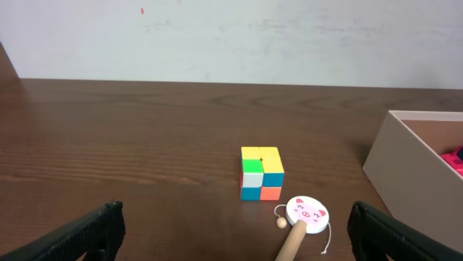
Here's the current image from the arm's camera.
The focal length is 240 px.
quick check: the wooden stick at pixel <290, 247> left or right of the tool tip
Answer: right
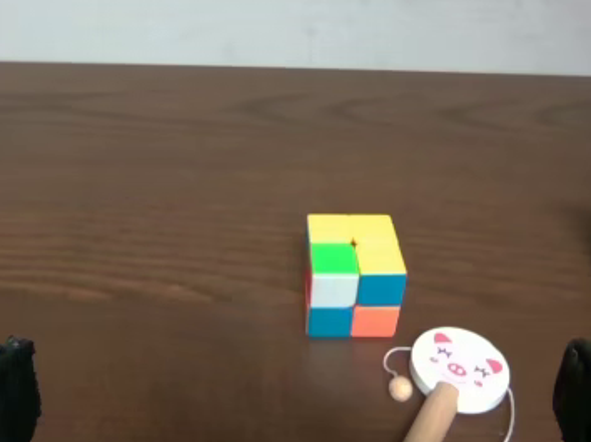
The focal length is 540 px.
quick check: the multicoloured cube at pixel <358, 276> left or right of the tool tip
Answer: right
